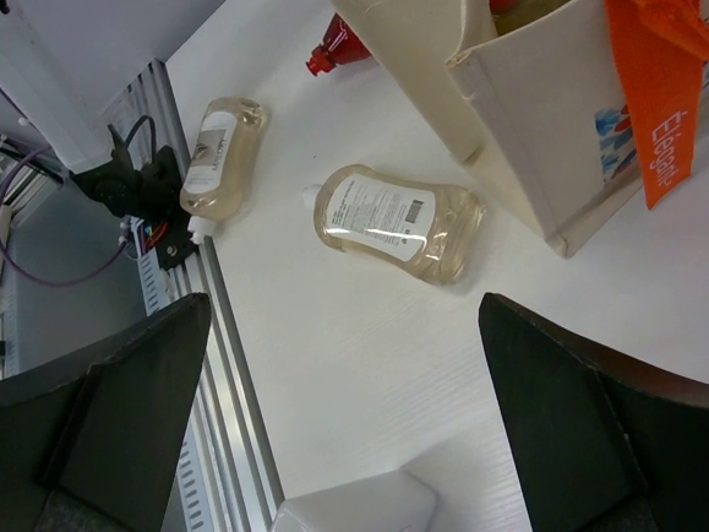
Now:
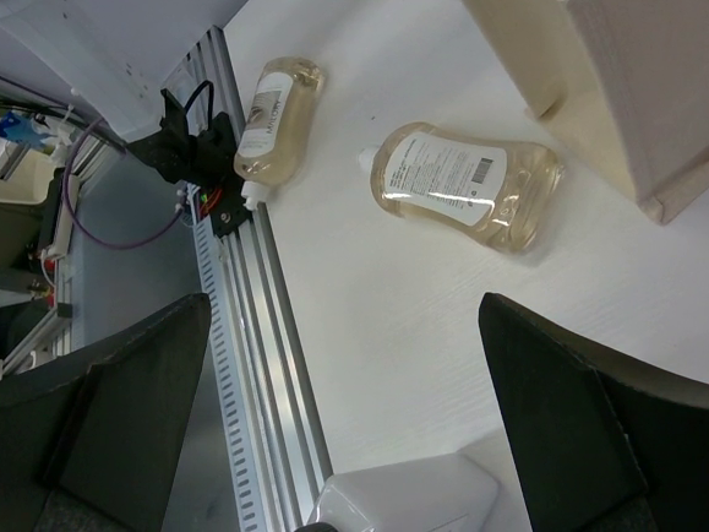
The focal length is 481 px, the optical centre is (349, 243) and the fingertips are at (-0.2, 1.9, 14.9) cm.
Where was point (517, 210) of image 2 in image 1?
[445, 246]
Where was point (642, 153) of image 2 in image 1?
[544, 202]
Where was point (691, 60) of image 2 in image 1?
[573, 134]
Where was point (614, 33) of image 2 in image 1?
[510, 119]
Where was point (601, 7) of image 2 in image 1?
[498, 102]
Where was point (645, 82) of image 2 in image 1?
[539, 151]
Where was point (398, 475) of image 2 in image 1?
[346, 495]
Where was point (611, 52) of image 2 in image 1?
[509, 132]
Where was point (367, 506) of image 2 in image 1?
[321, 527]
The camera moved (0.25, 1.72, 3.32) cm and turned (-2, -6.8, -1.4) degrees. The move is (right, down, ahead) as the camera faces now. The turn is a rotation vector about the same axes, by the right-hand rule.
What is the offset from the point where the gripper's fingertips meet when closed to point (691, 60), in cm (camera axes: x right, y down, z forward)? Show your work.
Same point in image 1: (573, 134)
Lens distortion: small
Without the rotation = (573, 134) rotated by (2, 6.8, 1.4) degrees = (652, 115)
Disparity in y = 115 - 60 = 55 px
Pixels from centre = 115 - 243 = -128 px
Depth = (focal length × move down - pixels from centre × move ahead) / disparity = (481 × 1.72 - (-128) × 3.32) / 55 = (827.32 - (-424.96)) / 55 = 1252.28 / 55 = 22.8 cm
Right of the camera ≈ 16.5 cm
Down from the camera ≈ -8.7 cm
Offset = (right, down, depth) - fingertips = (16.5, -8.7, 22.8) - (-0.2, 1.9, 14.9) = (16.7, -10.6, 7.9) cm
Would closing now pinch that exact spot? no
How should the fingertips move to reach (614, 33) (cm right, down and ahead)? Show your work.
Same point in image 1: (510, 119)
Lens distortion: small
Without the rotation = (510, 119) rotated by (2, 6.8, 1.4) degrees = (582, 99)
Disparity in y = 99 - 33 = 66 px
Pixels from centre = 99 - 243 = -144 px
Depth = (focal length × move down - pixels from centre × move ahead) / disparity = (481 × 1.72 - (-144) × 3.32) / 66 = (827.32 - (-478.08)) / 66 = 1305.4 / 66 = 19.8 cm
Right of the camera ≈ 11.1 cm
Down from the camera ≈ -8.7 cm
Offset = (right, down, depth) - fingertips = (11.1, -8.7, 19.8) - (-0.2, 1.9, 14.9) = (11.3, -10.6, 4.9) cm
Would closing now pinch that exact spot? no
